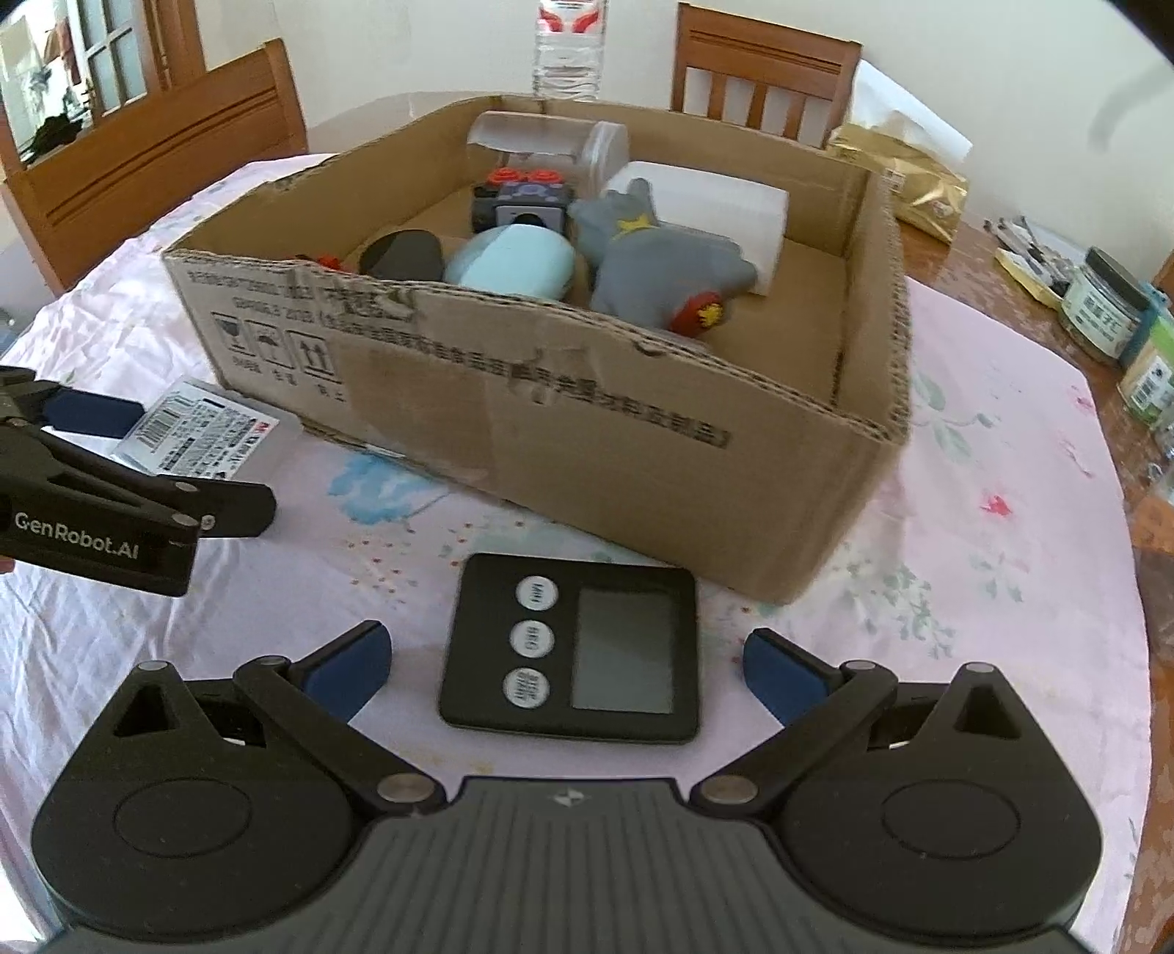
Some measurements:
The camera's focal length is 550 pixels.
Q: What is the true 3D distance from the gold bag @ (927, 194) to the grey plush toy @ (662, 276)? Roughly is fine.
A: Approx. 0.36 meters.
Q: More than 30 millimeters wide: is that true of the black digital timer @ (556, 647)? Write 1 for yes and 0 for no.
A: 1
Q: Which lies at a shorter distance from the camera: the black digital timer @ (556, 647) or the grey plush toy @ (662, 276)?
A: The black digital timer.
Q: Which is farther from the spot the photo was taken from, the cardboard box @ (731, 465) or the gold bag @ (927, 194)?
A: The gold bag.
